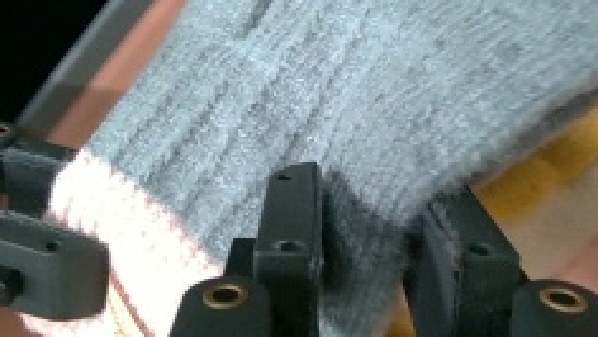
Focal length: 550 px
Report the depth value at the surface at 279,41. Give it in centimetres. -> It's 12.4 cm away.
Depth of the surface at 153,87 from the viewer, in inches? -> The surface at 153,87 sits about 5.7 in away.
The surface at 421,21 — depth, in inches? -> That's 3.9 in.
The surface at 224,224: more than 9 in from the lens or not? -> No.
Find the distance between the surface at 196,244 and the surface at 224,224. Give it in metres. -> Roughly 0.009 m in a straight line.
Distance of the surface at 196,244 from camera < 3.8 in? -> No.
